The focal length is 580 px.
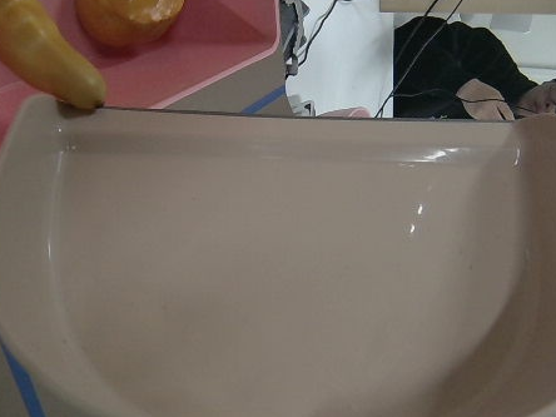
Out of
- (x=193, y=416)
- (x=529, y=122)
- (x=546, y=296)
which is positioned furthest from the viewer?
(x=529, y=122)

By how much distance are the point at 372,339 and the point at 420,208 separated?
0.202 ft

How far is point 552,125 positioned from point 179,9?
259 mm

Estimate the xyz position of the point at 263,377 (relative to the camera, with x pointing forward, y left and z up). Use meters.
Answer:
(0.205, 0.005, -0.059)

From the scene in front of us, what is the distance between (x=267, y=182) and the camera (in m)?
0.24

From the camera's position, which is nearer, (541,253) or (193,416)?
(193,416)

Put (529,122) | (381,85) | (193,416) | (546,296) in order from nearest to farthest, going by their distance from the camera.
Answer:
(193,416) → (546,296) → (529,122) → (381,85)

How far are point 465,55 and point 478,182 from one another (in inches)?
52.65

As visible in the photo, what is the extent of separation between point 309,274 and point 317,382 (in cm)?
4.1

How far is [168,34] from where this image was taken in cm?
44.0

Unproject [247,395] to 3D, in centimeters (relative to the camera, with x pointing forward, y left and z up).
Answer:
(20.1, 1.1, -6.4)

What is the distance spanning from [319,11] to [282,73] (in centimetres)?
32.8

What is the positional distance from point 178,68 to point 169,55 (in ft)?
0.11

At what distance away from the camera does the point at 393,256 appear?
9.09 inches

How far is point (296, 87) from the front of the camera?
898 mm

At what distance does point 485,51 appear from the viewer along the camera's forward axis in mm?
1484

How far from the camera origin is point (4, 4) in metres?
0.23

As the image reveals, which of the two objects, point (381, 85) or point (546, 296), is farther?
point (381, 85)

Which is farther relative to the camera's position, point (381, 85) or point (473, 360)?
point (381, 85)

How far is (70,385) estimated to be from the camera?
0.528 feet

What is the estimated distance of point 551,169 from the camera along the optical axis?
9.20 inches

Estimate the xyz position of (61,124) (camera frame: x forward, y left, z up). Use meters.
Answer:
(0.245, 0.091, 0.035)

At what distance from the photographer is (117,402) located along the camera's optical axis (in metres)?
0.18
